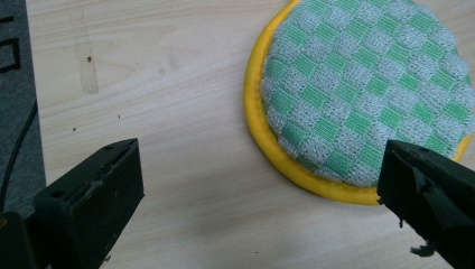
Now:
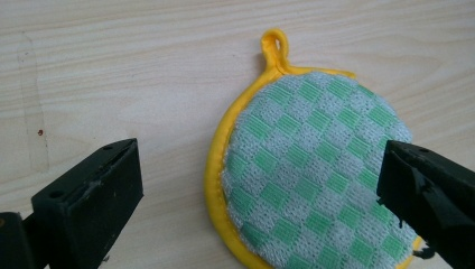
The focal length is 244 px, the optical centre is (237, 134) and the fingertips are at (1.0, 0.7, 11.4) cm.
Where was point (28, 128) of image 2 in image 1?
[78, 55]
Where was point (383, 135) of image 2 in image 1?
[426, 40]
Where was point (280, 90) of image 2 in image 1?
[317, 2]
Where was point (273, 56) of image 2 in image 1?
out of view
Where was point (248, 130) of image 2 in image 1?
[286, 37]
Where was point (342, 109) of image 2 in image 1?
[381, 17]
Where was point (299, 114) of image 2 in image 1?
[337, 23]
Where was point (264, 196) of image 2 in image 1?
[305, 97]
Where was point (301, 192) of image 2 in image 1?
[342, 94]
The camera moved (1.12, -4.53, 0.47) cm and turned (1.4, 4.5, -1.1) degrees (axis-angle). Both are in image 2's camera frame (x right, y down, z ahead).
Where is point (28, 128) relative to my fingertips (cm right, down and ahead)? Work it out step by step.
In image 1: (78, 55)
Lens distortion: small
Corrected for the turn = (78, 55) rotated by (-1.4, -4.5, 1.1) degrees = (52, 54)
Parallax in y = 54 - 128 = -74 px
Pixels from centre = 54 - 134 = -80 px
Depth = (focal length · move down - pixels from centre · move ahead) / parallax = (244 · (-4.53) - (-80) · 0.47) / (-74) = (-1105.32 - (-37.6)) / (-74) = -1067.72 / (-74) = 14.4 cm
Right of the camera ≈ -12.5 cm
Down from the camera ≈ -0.4 cm
From the fingertips = (right, down, depth) - fingertips = (-12.5, -0.4, 14.4) - (1.0, 0.7, 11.4) = (-13.5, -1.1, 3.0) cm
Would closing now pinch that exact spot? no
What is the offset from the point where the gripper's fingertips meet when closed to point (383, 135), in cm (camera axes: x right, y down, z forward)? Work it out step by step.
In image 1: (426, 40)
Lens distortion: small
Corrected for the turn = (426, 40) rotated by (-1.4, -4.5, 1.1) degrees = (397, 55)
Parallax in y = 55 - 135 = -80 px
Pixels from centre = 55 - 134 = -79 px
Depth = (focal length · move down - pixels from centre · move ahead) / parallax = (244 · (-4.53) - (-79) · 0.47) / (-80) = (-1105.32 - (-37.13)) / (-80) = -1068.19 / (-80) = 13.4 cm
Right of the camera = (x - centre x) · depth / focal length = (383 - 237) · 13.4 / 244 = 8.0 cm
Down from the camera = (y - centre y) · depth / focal length = (135 - 134) · 13.4 / 244 = 0.1 cm
From the fingertips = (right, down, depth) - fingertips = (8.0, 0.1, 13.4) - (1.0, 0.7, 11.4) = (7.0, -0.6, 2.0) cm
Would closing now pinch that exact spot? no
